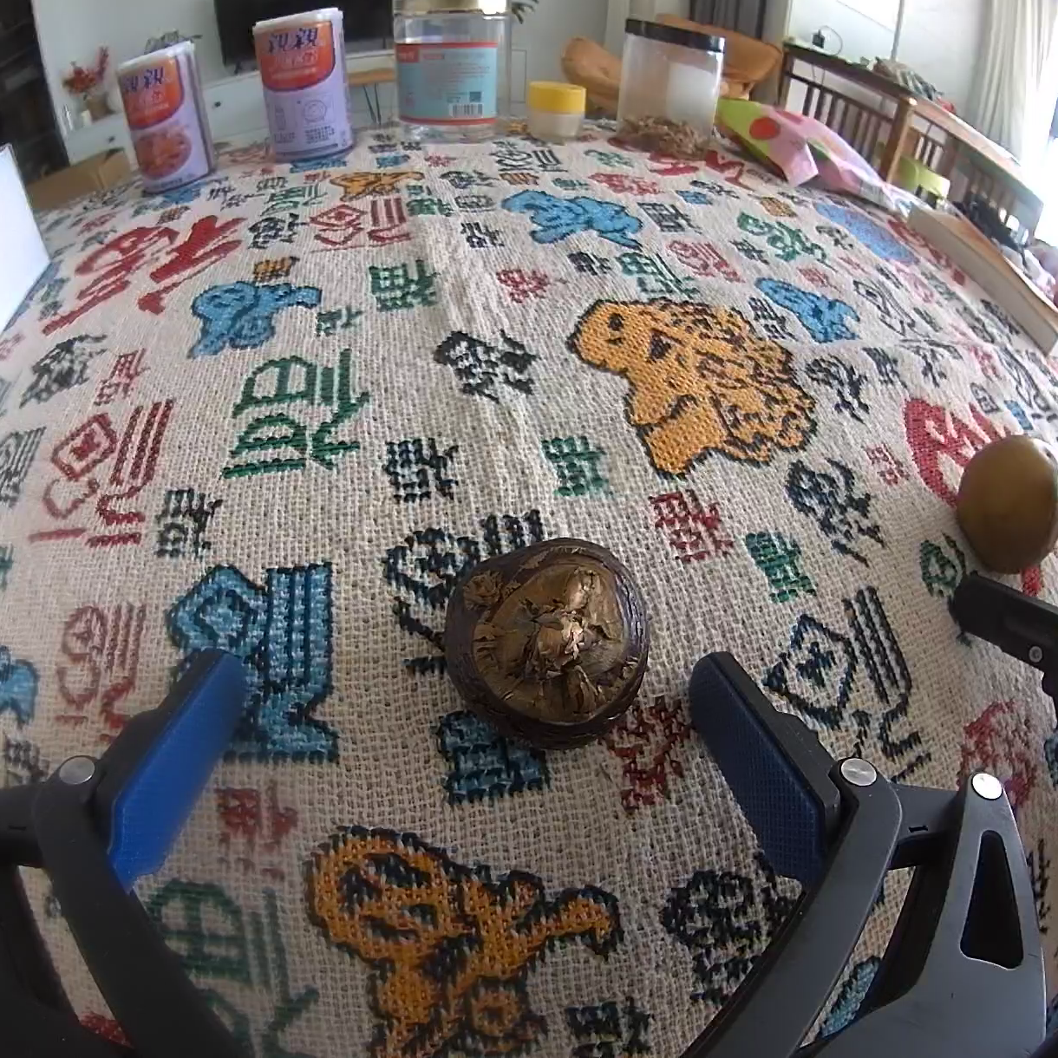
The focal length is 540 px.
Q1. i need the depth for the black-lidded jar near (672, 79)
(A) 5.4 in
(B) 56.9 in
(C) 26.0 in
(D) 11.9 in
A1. D

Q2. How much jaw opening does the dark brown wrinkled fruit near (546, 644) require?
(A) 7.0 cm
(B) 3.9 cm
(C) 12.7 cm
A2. B

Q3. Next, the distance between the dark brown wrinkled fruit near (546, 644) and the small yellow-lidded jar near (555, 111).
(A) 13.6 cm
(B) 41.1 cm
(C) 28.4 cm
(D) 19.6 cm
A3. B

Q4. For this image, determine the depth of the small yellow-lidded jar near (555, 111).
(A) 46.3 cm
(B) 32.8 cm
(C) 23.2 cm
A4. B

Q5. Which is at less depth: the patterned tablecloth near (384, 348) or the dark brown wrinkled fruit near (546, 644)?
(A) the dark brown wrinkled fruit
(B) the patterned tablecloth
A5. A

